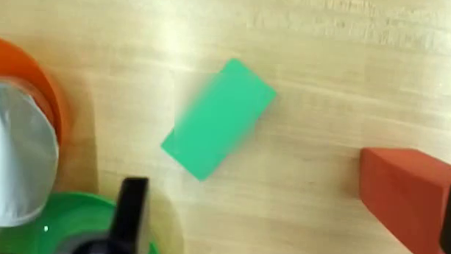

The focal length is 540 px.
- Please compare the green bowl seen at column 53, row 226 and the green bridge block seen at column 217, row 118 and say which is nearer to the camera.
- the green bridge block
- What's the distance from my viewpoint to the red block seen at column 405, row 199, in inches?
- 10.6 inches
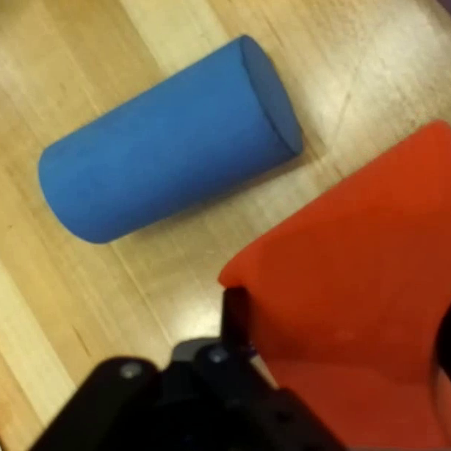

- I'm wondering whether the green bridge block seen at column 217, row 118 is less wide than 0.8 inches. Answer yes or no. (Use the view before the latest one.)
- no
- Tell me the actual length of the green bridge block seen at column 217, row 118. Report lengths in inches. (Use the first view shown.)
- 2.9 inches
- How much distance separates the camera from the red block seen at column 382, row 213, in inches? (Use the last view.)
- 5.7 inches
